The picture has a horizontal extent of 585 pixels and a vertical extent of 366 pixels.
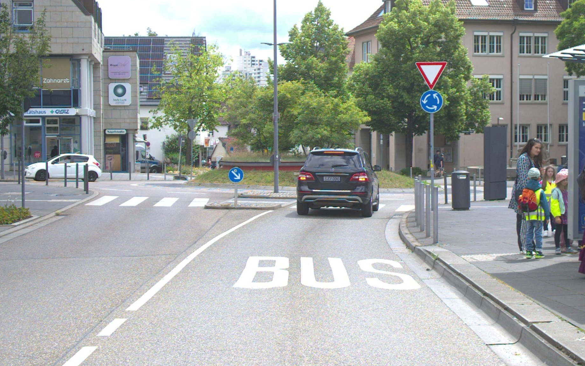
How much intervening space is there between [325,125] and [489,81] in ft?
95.1

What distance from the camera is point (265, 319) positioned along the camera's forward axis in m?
10.4

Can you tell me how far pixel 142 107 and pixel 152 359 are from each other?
69.7m

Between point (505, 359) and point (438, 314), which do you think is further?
point (438, 314)

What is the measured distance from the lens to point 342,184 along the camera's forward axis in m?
27.0

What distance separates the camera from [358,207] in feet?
90.4

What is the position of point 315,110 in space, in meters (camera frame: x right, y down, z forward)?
(1.04, -3.26, 49.53)

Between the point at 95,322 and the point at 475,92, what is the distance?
65.8m

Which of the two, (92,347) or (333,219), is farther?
(333,219)

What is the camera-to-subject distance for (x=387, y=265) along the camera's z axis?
16.0m

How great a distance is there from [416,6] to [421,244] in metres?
57.8

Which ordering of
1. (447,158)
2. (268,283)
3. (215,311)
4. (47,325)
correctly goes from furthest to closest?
1. (447,158)
2. (268,283)
3. (215,311)
4. (47,325)

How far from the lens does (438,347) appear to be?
904 centimetres

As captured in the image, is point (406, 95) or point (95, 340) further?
point (406, 95)

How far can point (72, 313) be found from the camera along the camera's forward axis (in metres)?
10.8

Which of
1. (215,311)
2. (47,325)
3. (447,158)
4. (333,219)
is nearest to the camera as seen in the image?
(47,325)

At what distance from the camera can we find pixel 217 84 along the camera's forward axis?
75237 mm

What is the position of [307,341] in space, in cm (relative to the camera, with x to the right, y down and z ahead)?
(12, 134, 930)

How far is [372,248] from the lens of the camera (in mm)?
18824

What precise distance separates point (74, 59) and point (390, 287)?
2125 inches

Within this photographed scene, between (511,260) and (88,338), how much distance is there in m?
7.16

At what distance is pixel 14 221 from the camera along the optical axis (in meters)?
23.9

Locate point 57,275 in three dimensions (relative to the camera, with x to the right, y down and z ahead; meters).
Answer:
(-3.09, 1.21, 14.34)
